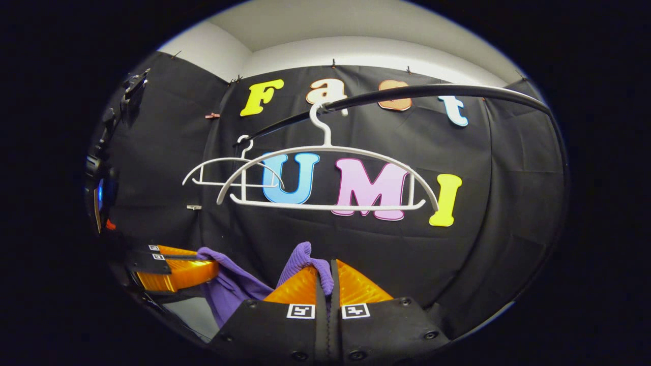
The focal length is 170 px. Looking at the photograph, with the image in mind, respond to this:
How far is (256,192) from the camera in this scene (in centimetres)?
83.9

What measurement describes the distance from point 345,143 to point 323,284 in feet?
2.470

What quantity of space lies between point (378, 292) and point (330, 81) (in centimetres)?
105.5

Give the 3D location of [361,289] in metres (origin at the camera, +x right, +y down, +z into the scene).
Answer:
(0.022, 0.074, 0.083)

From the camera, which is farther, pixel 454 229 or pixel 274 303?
pixel 454 229

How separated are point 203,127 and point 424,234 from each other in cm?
155.3

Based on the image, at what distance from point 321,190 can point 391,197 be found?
0.334 metres

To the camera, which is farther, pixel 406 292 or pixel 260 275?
pixel 260 275

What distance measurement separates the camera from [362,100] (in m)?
0.186

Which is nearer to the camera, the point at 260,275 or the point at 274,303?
the point at 274,303

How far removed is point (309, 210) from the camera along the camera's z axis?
768 millimetres

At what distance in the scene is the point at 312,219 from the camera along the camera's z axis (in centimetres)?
76.3

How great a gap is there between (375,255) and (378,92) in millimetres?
770

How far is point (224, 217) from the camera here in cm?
85.3

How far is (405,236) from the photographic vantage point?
691 millimetres

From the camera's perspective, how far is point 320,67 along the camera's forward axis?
795 mm

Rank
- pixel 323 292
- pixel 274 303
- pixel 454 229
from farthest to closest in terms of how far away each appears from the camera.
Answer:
pixel 454 229, pixel 323 292, pixel 274 303

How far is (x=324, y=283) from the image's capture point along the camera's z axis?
9.1cm

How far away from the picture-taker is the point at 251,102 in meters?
0.842

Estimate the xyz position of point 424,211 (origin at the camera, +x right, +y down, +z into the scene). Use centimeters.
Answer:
(47.8, 13.6, 68.3)

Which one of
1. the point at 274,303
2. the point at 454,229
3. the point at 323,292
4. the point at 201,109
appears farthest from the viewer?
the point at 201,109

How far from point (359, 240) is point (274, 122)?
84.3cm

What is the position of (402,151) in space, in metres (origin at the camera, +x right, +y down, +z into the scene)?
(0.374, -0.197, 0.724)
